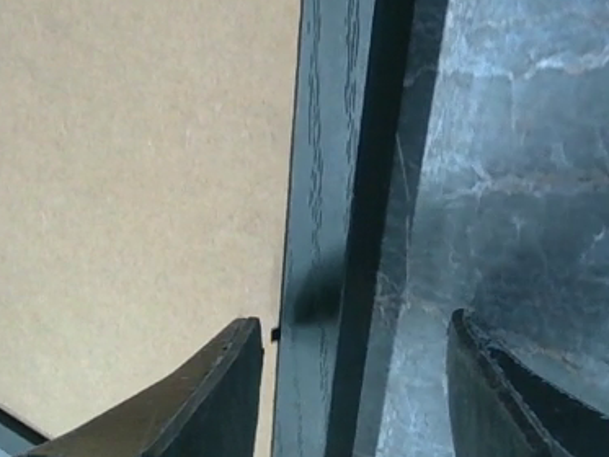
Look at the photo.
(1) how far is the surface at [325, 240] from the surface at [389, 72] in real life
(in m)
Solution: 0.036
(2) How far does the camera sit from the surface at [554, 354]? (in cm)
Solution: 13.9
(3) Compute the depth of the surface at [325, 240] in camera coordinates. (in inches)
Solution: 5.7
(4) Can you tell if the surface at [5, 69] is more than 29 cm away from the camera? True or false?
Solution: False
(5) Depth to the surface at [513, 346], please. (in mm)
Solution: 144
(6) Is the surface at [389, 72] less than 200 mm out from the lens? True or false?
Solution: True
